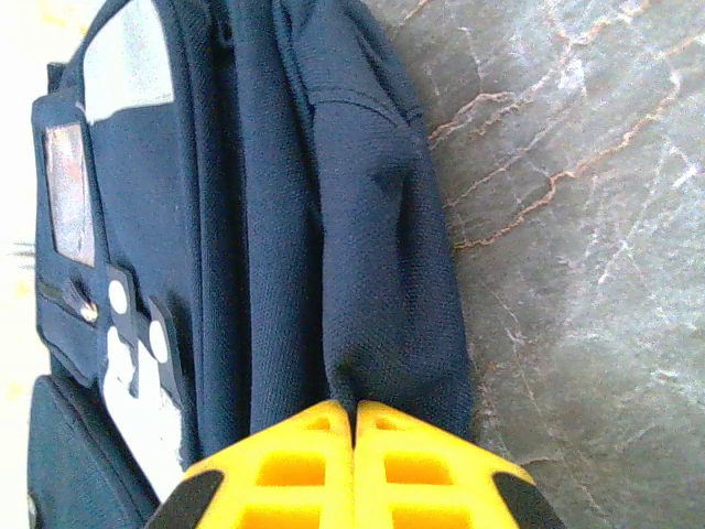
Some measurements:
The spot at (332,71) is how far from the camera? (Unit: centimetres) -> The camera is 10 centimetres from the spot at (332,71).
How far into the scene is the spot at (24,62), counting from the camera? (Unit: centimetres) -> Around 28 centimetres.
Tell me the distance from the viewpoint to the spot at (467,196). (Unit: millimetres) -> The camera is 105 millimetres from the spot at (467,196).
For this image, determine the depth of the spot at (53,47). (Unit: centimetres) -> 27 centimetres, roughly.
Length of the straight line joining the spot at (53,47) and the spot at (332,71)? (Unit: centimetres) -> Just about 27 centimetres.
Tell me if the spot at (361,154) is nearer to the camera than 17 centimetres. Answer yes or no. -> yes
